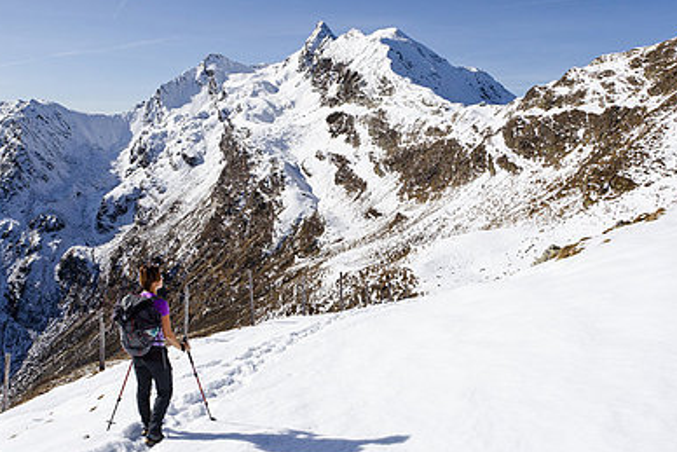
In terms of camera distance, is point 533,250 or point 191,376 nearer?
point 191,376

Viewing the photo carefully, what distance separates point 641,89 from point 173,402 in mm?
78189

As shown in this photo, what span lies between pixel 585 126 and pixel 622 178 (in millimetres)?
29605

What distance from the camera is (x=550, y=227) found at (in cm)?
3747

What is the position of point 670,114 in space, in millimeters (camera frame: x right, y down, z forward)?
(36240, -12321, 51495)

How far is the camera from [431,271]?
127 feet

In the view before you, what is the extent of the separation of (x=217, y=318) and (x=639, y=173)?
62.1 metres

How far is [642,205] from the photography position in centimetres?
3438

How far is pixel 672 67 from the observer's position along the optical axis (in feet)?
217

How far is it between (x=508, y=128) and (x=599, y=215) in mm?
49139

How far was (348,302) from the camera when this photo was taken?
162ft

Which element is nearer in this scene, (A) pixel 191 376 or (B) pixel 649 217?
(A) pixel 191 376

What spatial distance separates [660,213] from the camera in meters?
19.7

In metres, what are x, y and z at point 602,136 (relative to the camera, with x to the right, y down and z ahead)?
(35.68, -12.18, 63.47)

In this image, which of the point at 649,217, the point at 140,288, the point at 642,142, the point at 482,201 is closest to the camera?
the point at 140,288

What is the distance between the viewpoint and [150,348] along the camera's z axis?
23.0 ft

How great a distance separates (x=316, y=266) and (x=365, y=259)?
12622mm

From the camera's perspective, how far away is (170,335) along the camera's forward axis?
724 cm

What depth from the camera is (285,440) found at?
644 centimetres

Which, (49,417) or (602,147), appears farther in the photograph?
(602,147)

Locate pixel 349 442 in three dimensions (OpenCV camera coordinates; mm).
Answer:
(129, 2836, 6157)

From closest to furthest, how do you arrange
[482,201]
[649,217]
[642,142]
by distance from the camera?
1. [649,217]
2. [642,142]
3. [482,201]

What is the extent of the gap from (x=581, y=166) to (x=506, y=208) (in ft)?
34.0
